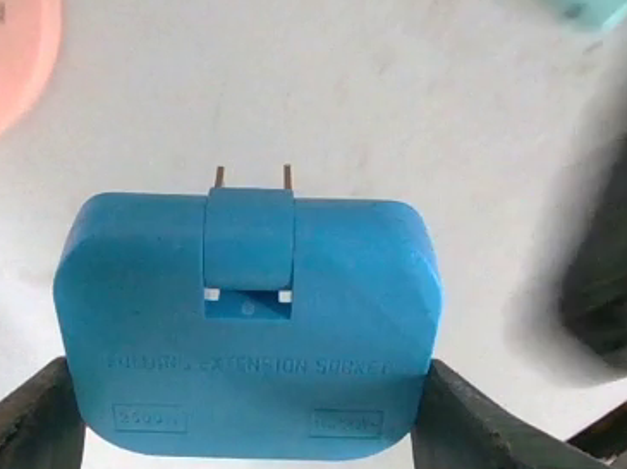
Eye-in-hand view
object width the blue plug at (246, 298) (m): 0.063
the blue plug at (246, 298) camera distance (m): 0.124
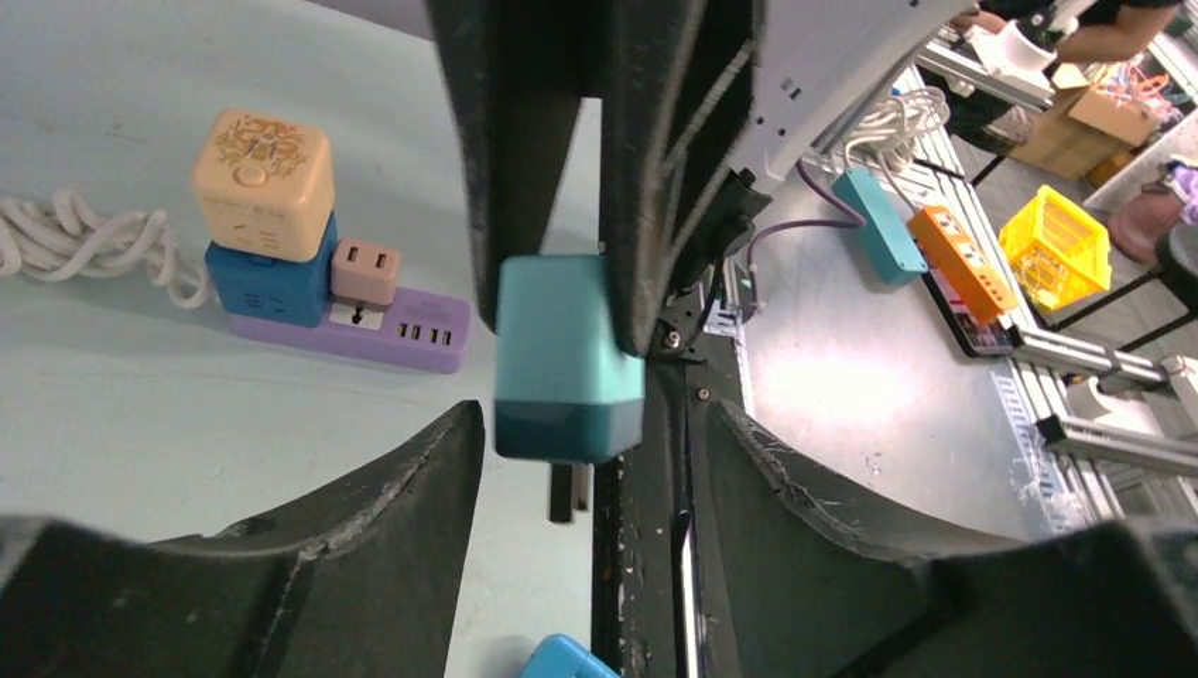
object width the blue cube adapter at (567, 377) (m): 0.033
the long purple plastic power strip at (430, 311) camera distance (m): 0.445
